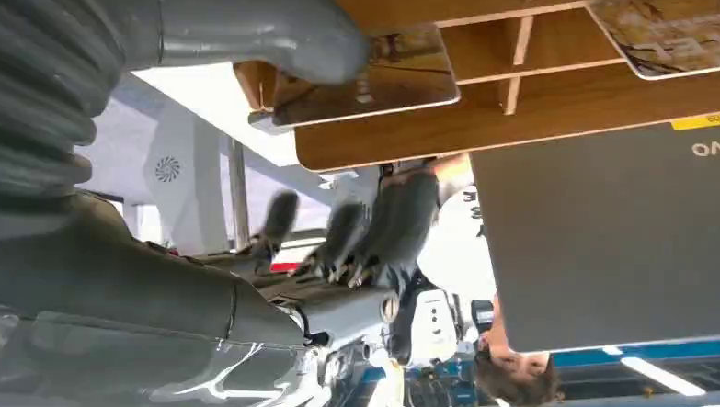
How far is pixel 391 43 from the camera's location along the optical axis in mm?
132

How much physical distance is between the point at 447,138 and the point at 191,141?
137.2 centimetres

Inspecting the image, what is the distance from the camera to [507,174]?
293 mm

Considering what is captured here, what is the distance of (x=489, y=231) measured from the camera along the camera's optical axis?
0.279 m

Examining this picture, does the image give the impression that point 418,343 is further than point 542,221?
Yes

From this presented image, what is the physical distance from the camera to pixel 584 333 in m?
0.248

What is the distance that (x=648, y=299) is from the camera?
249mm

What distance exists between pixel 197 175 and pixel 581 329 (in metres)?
1.332

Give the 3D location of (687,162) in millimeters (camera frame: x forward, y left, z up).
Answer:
(276, -231, 29)

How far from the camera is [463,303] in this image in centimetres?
224.0

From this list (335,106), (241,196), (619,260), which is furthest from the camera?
(241,196)

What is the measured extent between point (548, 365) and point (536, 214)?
865mm

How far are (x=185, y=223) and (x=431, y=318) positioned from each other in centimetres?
127.5

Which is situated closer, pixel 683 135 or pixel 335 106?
pixel 335 106

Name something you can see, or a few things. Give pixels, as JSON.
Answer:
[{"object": "brown wooden slotted tray", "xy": [524, 76]}]

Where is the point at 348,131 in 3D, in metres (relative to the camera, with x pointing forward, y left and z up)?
(0.187, 0.005, 0.034)

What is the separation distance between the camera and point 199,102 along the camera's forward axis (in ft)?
1.346

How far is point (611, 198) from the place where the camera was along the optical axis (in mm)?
275
